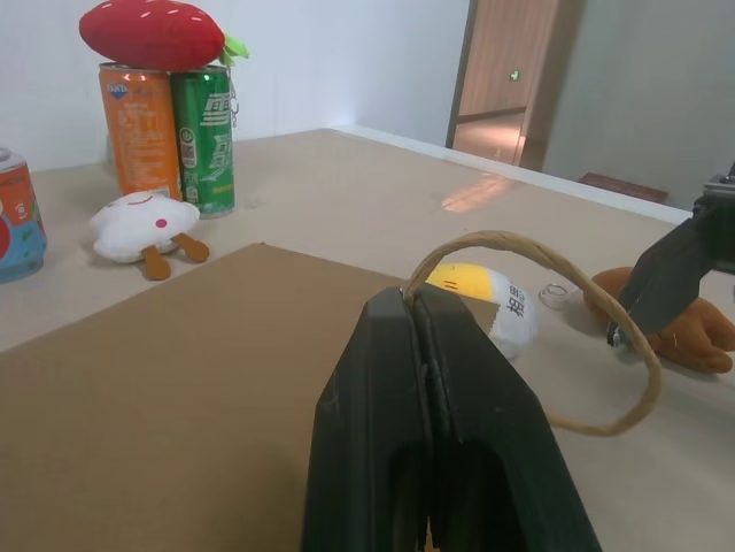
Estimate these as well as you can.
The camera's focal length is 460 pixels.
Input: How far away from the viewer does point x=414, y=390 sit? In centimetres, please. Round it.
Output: 6
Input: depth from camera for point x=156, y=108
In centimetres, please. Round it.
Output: 40
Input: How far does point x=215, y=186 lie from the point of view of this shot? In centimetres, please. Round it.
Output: 46
